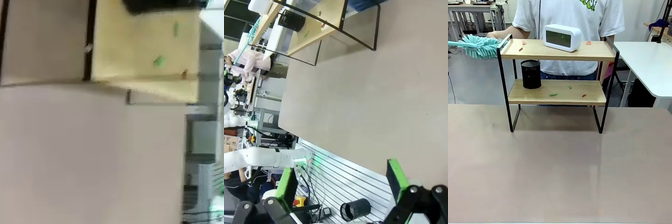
> depth of the shelf at [145, 55]
Answer in inches.
around 23.2 inches
> Kindly provide the distance between the spot at pixel [51, 135] and the spot at pixel [60, 76]. Answer in inches.
around 3.9 inches
> is the spot at pixel [168, 194] more distant from the lens than the spot at pixel [2, 196]
Write 1 for yes and 0 for no.
1
> depth of the spot at pixel [60, 76]
Answer in inches.
around 26.5 inches
> Seen from the camera, which is farther off, the spot at pixel [51, 135] or the spot at pixel [155, 129]?
the spot at pixel [155, 129]
> Depth order question: does the spot at pixel [41, 2] come after the spot at pixel [111, 51] going away from the camera? Write 1 for yes and 0 for no.
1
